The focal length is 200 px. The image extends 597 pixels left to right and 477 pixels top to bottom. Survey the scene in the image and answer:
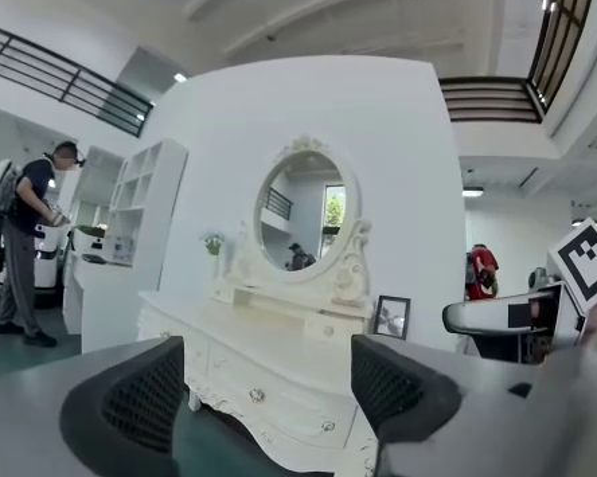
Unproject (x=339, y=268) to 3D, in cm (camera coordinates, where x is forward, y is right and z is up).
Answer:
(77.3, 15.8, -11.3)

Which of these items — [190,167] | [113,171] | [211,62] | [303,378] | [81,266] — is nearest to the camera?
[303,378]

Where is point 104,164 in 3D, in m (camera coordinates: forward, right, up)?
(2.532, -3.418, 1.362)

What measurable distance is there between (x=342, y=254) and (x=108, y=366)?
77.0cm

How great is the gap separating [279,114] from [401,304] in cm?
123.6

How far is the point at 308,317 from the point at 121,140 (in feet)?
13.49

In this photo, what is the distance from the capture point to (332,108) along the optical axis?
999 mm

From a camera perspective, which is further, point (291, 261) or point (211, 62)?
point (211, 62)

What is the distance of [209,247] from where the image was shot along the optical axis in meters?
0.99

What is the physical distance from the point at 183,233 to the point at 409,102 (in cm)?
161.5

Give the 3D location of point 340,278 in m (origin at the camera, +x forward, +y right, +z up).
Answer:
(0.745, 0.158, -0.149)

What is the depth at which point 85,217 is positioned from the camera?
2.39 metres

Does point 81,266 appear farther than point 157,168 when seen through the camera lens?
No

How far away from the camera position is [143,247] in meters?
1.29

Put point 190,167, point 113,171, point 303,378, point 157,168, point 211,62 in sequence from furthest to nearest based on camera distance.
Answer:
point 211,62, point 113,171, point 190,167, point 157,168, point 303,378

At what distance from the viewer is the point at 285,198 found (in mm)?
1005

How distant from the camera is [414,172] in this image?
0.76 m

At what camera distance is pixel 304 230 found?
3.009 ft

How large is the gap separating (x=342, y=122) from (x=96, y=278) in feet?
5.96

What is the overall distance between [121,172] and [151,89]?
123.86 inches

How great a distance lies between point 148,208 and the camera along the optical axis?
1324 millimetres

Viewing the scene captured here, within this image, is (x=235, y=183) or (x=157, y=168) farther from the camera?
(x=157, y=168)

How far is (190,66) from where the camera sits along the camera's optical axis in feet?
10.79
